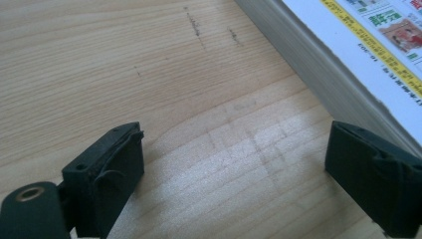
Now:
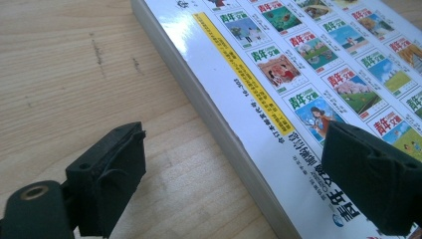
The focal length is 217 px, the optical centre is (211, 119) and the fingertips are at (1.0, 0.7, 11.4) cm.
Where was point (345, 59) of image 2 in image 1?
out of view
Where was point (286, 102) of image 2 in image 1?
[420, 68]
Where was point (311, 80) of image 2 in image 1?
out of view
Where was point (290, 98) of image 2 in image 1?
out of view
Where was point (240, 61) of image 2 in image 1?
[359, 25]
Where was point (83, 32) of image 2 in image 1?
[177, 6]
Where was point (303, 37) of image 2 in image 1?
out of view
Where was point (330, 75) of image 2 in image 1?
out of view
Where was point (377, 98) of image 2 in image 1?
out of view
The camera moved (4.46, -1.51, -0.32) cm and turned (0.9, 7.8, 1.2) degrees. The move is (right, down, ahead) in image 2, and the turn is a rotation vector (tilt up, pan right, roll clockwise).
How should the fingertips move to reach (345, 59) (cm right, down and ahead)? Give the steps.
Same point in image 1: out of view, so can't triangulate
Depth by eye ~ 14.5 cm
Right of the camera ~ 9.1 cm
Down from the camera ~ -4.1 cm
Offset = (right, down, depth) - fingertips = (9.1, -4.1, 14.5) - (1.0, 0.7, 11.4) = (8.1, -4.8, 3.1) cm
Between the fingers? no
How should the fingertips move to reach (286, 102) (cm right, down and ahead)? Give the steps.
Same point in image 1: (420, 68)
Lens distortion: small
With the camera's turn undone = (420, 68) rotated by (-0.9, -7.8, -1.2) degrees = (368, 73)
Shift in x = 368 - 286 = 82 px
Pixels from centre = 368 - 211 = 157 px
Depth = (focal length * move right - pixels from centre * move ahead) / shift = (217 * 4.46 - 157 * (-0.32)) / 82 = (967.82 - (-50.24)) / 82 = 1018.06 / 82 = 12.4 cm
Right of the camera = (x - centre x) * depth / focal length = (286 - 211) * 12.4 / 217 = 4.3 cm
Down from the camera = (y - centre y) * depth / focal length = (102 - 119) * 12.4 / 217 = -1.0 cm
Offset = (right, down, depth) - fingertips = (4.3, -1.0, 12.4) - (1.0, 0.7, 11.4) = (3.3, -1.7, 1.0) cm
Between the fingers? no
